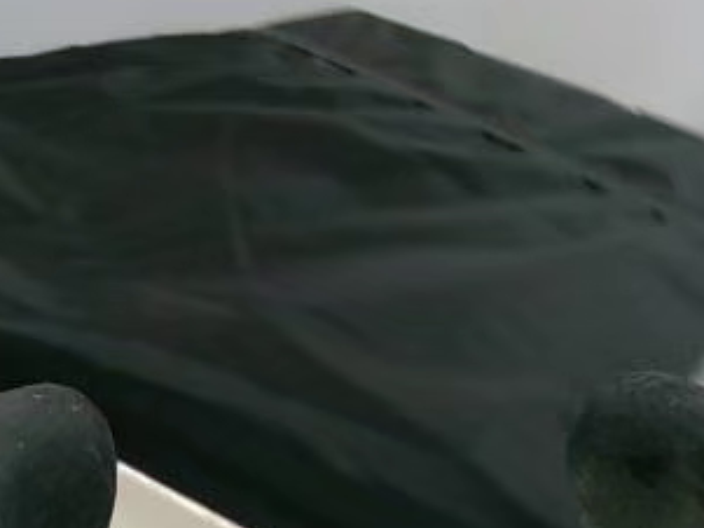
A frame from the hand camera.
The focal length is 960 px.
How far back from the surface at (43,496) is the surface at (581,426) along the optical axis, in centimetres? Around 2.2 centimeters
